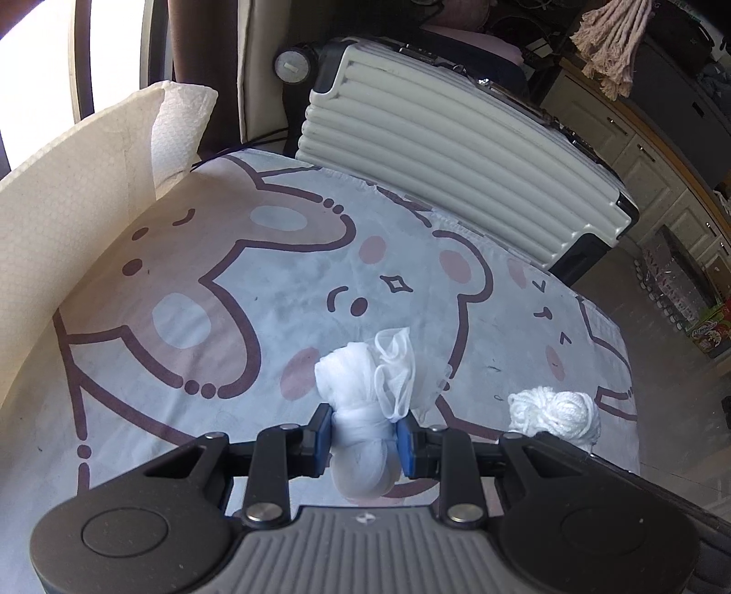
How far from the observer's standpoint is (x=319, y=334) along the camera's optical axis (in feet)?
0.990

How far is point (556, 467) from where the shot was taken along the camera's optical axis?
77 millimetres

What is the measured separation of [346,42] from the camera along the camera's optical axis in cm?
30.4

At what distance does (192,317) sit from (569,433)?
0.975ft

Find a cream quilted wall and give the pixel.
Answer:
(60, 214)

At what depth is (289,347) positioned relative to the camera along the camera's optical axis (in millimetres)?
287

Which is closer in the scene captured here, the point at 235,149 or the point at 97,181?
the point at 97,181

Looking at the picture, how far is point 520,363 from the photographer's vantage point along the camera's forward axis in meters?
0.357

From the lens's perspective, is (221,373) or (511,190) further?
(511,190)

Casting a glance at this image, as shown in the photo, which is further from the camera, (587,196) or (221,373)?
(587,196)

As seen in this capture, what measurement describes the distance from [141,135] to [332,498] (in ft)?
1.262

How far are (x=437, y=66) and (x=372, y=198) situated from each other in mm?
210

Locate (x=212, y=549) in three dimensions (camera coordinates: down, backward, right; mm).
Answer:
(38, -47, -27)

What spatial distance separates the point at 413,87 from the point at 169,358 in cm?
38.5

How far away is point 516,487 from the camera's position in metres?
0.071

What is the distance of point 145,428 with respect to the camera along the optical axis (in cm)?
21.6

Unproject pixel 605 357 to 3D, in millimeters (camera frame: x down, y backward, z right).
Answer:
(37, -421, 365)

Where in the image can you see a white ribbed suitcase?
(457, 151)

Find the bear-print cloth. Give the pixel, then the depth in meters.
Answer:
(228,283), 0.304 meters

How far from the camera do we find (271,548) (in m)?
0.050
